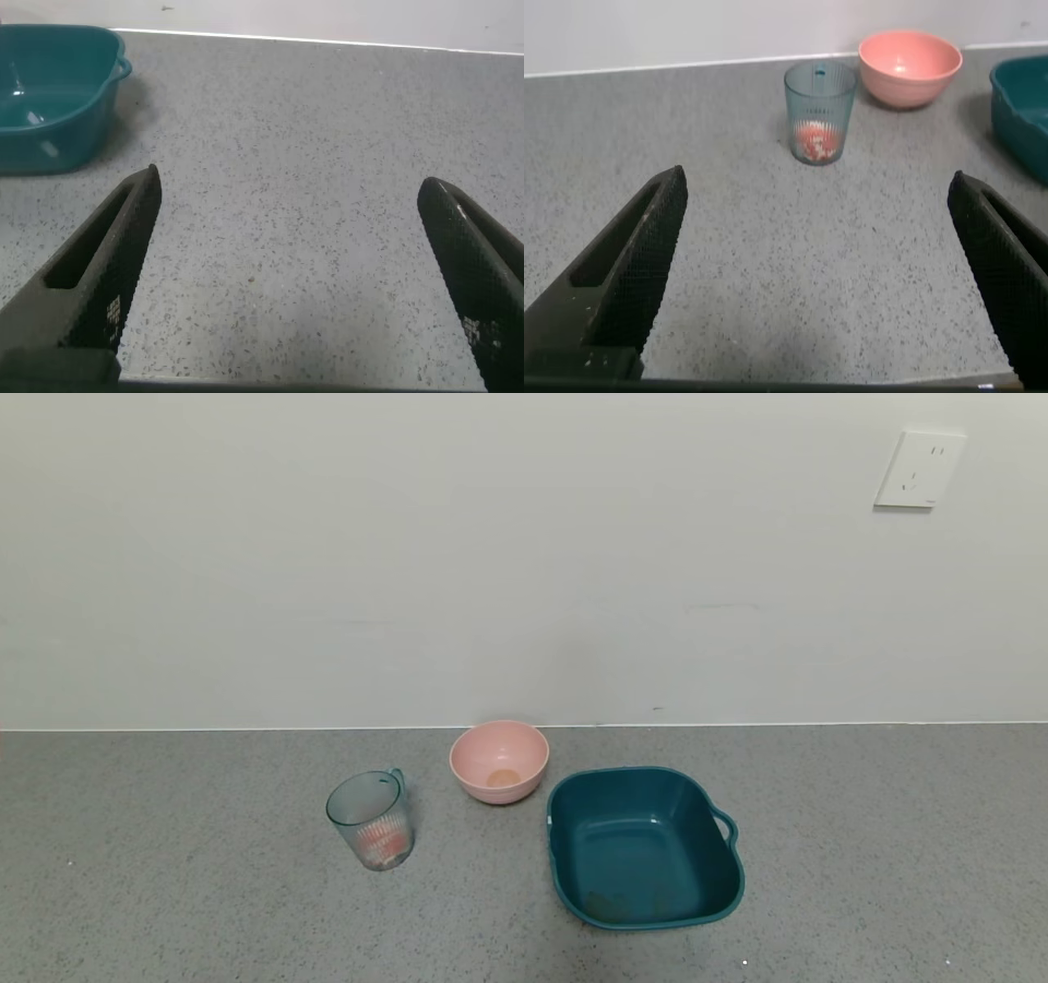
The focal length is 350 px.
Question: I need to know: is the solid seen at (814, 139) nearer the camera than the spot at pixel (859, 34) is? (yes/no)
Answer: Yes.

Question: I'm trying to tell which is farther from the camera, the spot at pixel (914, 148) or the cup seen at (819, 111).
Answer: The spot at pixel (914, 148).

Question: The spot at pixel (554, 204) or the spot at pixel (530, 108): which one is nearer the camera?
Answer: The spot at pixel (554, 204).

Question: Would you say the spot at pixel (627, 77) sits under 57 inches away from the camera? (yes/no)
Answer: Yes.

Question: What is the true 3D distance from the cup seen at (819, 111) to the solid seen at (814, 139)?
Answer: About 1.6 inches.

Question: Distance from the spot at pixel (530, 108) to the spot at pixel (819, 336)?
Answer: About 23.3 inches.

